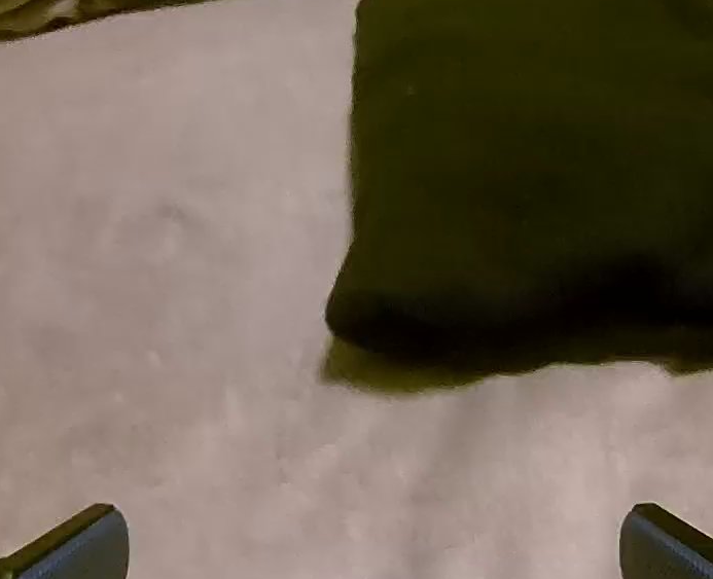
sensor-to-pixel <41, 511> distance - 303 mm.
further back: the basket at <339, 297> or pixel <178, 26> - No basket visible.
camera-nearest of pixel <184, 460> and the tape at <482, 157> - Not visible.
